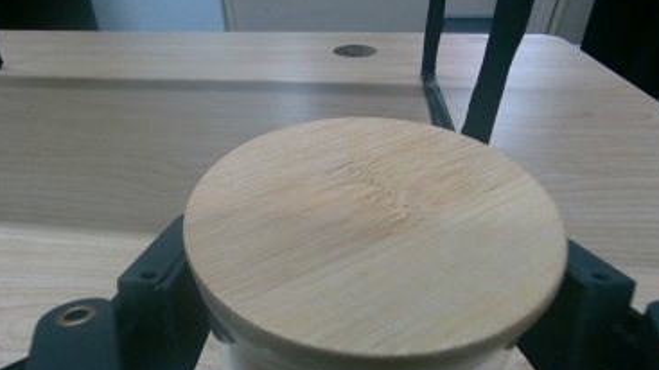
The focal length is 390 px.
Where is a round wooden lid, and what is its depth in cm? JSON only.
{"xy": [374, 236], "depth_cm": 6.5}
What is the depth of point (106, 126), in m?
0.295
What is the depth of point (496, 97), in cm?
19.4
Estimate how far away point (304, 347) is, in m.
0.050
